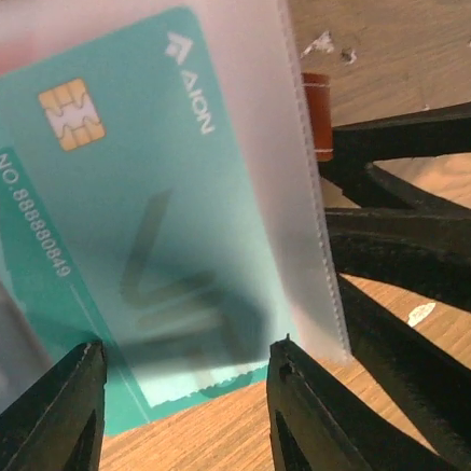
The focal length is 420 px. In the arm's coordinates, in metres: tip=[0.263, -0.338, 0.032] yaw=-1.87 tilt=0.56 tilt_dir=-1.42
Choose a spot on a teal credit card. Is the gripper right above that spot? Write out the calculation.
Teal credit card: at (89, 166)
Going straight down, the gripper lands at: (181, 364)
Gap right in the image ≈ -0.018 m
Gap up in the image ≈ 0.046 m
Image right, in the arm's axes = (cos(yaw), sin(yaw)) = (cos(-1.87), sin(-1.87)) = (-0.295, -0.956)
Image up, in the arm's axes = (-sin(yaw), cos(yaw)) = (0.956, -0.295)
Move = gap right × image right + gap up × image up = -0.018 × (-0.295, -0.956) + 0.046 × (0.956, -0.295) = (0.049, 0.004) m
Goal = tip + move = (0.263, -0.338) + (0.049, 0.004) = (0.312, -0.334) m
Length of the move = √(0.049² + 0.004²) = 0.049 m
Lined up (within 0.02 m)? 0.049 ≥ 0.02, so no
